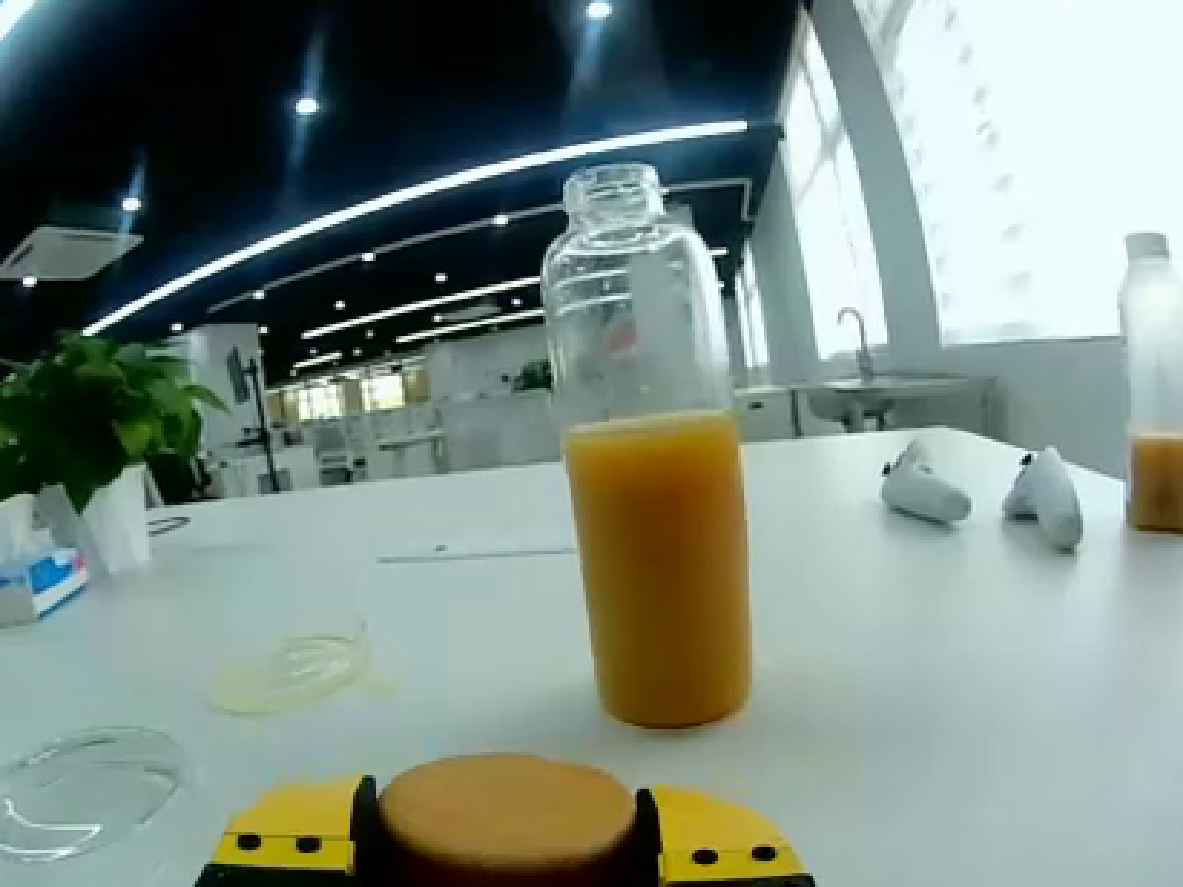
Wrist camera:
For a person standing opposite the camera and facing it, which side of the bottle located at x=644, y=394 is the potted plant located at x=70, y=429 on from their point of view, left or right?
Right.
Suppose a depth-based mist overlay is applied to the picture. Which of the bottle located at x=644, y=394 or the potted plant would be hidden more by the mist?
The potted plant.
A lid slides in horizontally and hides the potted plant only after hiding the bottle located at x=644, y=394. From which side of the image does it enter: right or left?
Right.
